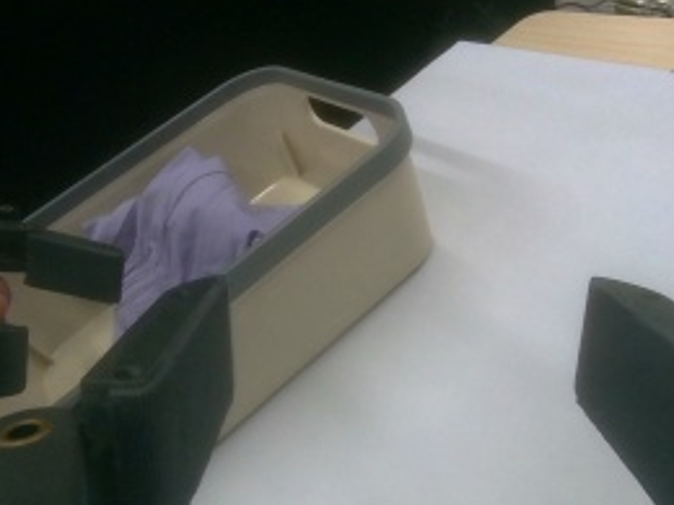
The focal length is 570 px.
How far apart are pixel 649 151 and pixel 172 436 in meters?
0.341

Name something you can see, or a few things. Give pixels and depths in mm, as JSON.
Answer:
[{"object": "bin", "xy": [351, 242], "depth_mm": 288}]

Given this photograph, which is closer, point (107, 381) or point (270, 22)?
point (107, 381)

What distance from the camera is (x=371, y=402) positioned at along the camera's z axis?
280 mm

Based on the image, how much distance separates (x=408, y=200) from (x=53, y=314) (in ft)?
0.864

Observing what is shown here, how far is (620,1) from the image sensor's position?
5.764 ft

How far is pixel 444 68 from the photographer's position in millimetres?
492

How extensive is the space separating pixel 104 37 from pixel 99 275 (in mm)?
699

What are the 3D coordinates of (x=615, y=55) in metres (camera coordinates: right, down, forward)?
(0.221, -0.156, 0.444)

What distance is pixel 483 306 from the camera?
0.295 m

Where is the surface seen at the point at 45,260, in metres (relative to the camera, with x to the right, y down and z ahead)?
(-0.120, 0.003, 0.236)

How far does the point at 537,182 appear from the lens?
34.6 cm

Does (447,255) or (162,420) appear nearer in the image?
(162,420)

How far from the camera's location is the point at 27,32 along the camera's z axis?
744mm

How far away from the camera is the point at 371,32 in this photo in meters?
1.172

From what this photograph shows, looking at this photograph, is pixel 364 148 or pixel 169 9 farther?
pixel 169 9

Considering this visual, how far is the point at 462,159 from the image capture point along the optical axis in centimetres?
39.2

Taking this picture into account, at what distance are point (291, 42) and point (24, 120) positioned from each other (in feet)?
1.593
